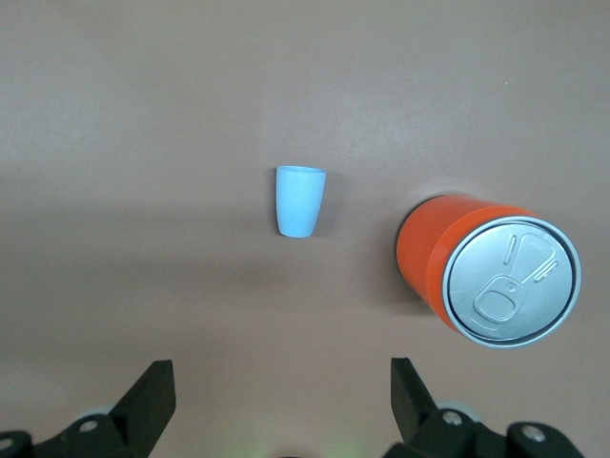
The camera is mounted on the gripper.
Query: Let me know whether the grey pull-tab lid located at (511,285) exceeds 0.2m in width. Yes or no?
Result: No
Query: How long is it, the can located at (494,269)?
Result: 0.245m
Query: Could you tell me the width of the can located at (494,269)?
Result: 0.165m
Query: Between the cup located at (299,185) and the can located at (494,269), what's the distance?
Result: 0.283m
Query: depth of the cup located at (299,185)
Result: 0.550m
